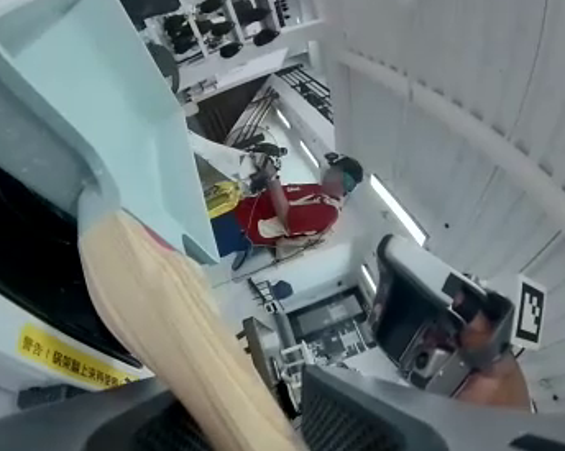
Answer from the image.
How far away from the viewer does the surface at (284, 333) sit in meters? Return JSON.

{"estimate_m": 5.69}

What's the camera depth reading for the surface at (454, 325) in meters? Return JSON.

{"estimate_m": 0.19}

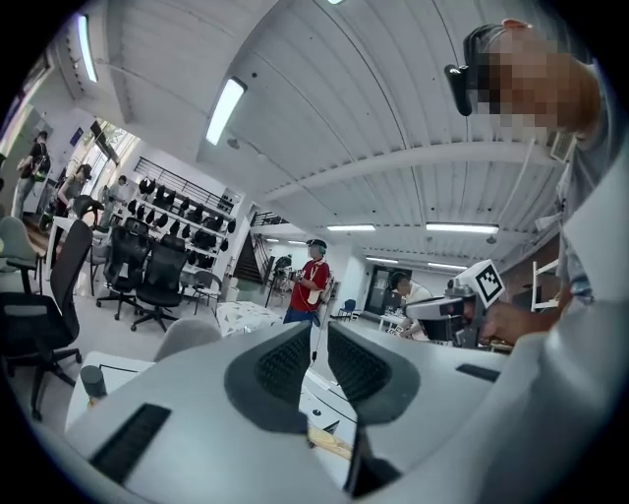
How far away from the viewer does the surface at (332, 194) sit in meters? Return JSON.

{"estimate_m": 2.90}

What's the camera depth reading for the surface at (192, 277) in meters? Return JSON.

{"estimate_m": 2.20}

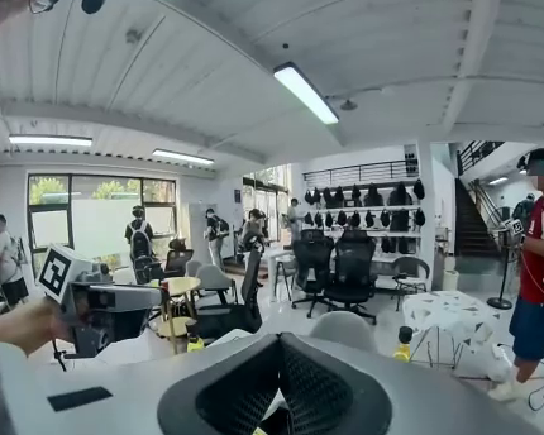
How far away from the viewer does the surface at (160, 192) sit in meters? Return JSON.

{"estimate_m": 4.62}

What's the camera depth reading for the surface at (447, 320) in meters? Return JSON.

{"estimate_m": 0.78}

